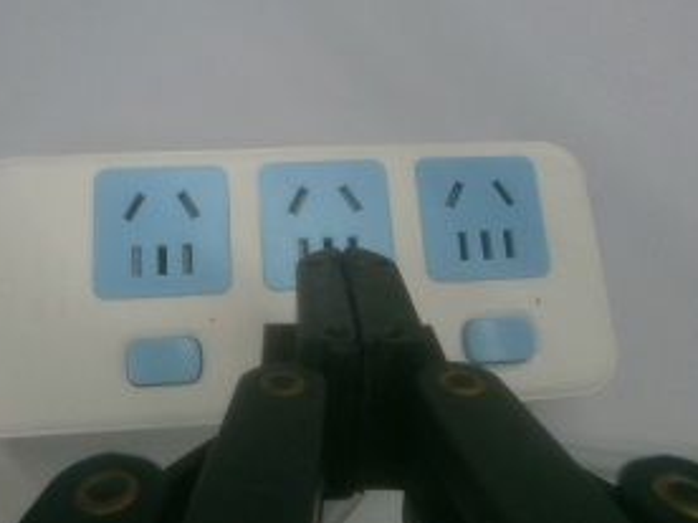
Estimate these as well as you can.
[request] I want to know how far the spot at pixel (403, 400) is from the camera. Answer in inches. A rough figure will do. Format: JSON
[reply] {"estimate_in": 3}
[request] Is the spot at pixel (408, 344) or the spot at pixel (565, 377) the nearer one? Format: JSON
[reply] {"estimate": "spot at pixel (408, 344)"}
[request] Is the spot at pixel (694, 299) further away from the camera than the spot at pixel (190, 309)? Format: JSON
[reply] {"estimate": true}
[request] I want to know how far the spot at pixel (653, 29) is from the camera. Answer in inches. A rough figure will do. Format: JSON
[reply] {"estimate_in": 8}
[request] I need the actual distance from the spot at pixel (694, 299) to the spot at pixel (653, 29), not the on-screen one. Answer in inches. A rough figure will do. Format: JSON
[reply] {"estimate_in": 4}
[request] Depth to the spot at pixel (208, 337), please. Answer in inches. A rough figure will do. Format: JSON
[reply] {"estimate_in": 5}
